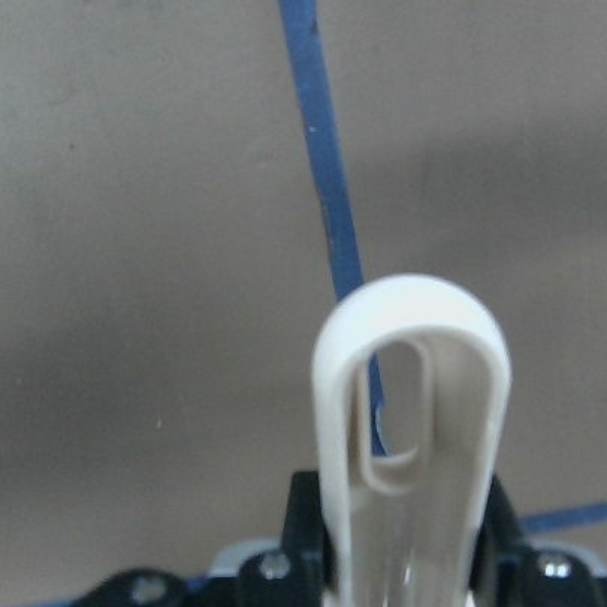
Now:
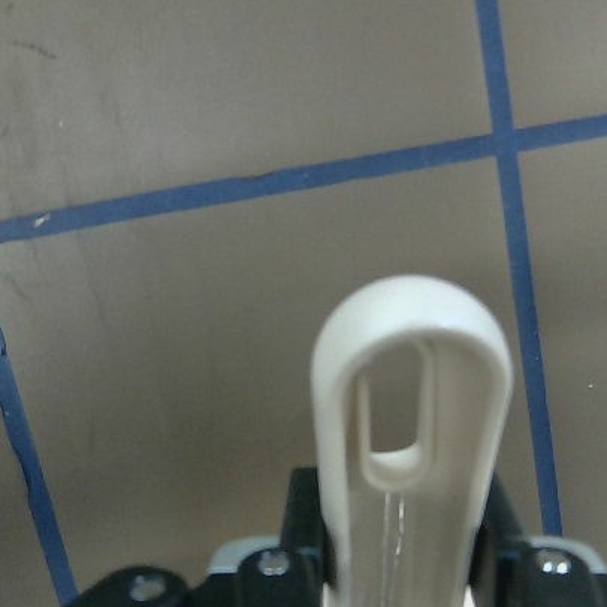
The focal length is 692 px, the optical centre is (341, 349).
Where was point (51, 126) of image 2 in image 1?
out of view
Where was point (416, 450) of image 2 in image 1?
moved
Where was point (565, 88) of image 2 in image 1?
out of view
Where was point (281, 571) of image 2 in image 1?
on the gripper
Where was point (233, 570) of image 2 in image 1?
on the gripper
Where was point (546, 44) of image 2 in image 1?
out of view
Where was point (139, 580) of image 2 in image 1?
on the gripper
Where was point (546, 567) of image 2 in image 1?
on the gripper
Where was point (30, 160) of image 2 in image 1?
out of view
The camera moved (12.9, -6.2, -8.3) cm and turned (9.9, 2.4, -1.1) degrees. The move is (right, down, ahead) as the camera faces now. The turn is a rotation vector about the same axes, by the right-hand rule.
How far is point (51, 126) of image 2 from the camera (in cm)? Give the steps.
Same point in image 1: out of view, so can't triangulate
Depth by eye: about 28.8 cm
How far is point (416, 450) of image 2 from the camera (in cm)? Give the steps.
Same point in image 1: it moved, so can't triangulate
Depth by eye: about 14.9 cm
